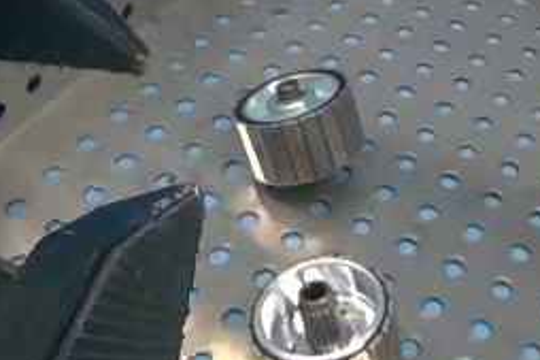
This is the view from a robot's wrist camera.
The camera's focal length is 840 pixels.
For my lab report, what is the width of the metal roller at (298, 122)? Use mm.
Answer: 35 millimeters
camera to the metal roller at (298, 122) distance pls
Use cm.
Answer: 25 centimeters
